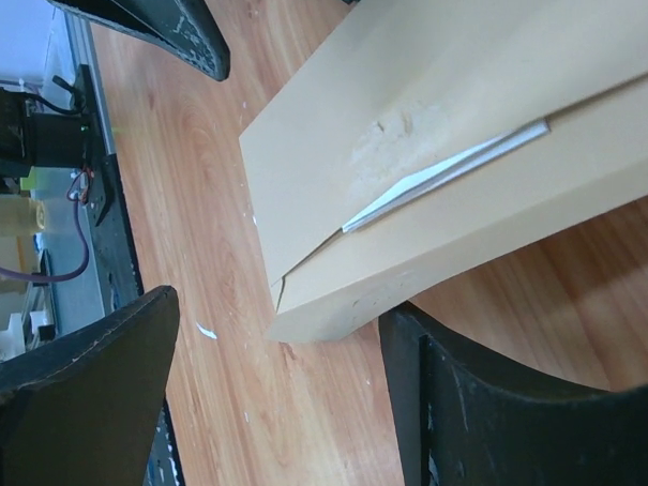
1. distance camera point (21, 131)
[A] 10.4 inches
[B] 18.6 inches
B
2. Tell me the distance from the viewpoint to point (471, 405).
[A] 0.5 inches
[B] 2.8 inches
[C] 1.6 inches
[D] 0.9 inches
B
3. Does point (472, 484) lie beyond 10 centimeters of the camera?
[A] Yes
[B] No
B
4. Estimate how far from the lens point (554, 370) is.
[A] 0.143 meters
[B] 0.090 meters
A
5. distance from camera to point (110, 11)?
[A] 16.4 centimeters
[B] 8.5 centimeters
A
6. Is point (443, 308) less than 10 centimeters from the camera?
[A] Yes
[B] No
B
